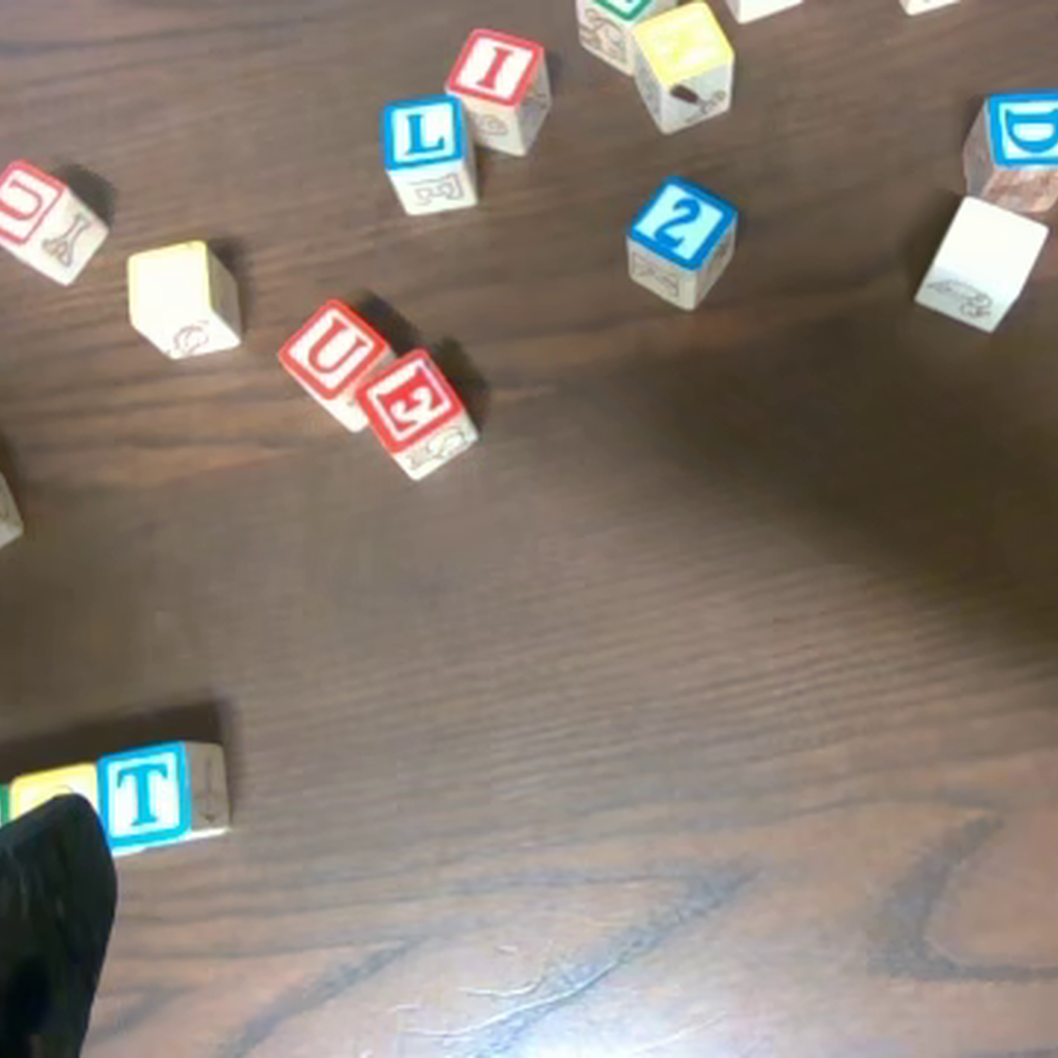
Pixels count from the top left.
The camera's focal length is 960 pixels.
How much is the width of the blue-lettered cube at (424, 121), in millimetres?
32
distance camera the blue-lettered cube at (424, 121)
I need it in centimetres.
36.0
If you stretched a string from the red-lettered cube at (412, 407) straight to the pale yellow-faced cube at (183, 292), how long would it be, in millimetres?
101
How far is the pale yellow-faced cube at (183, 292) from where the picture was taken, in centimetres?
35.0
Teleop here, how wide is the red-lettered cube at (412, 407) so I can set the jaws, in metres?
0.030
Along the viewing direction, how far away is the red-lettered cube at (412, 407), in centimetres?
33.0
